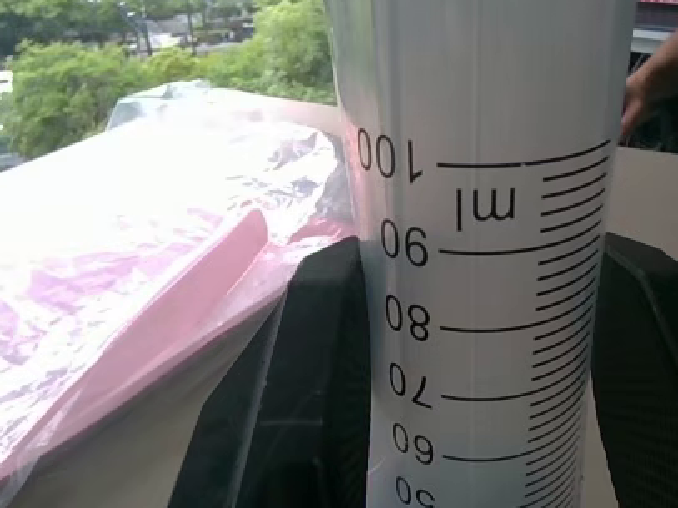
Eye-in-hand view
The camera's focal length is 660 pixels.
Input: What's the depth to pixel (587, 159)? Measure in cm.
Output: 6.9 cm
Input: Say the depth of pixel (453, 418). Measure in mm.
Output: 81 mm
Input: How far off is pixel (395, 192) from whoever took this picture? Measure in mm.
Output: 72 mm
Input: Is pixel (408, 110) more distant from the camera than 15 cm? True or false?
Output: false
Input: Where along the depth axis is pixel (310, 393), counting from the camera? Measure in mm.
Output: 66 mm
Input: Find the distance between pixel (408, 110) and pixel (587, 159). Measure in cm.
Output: 2.0 cm
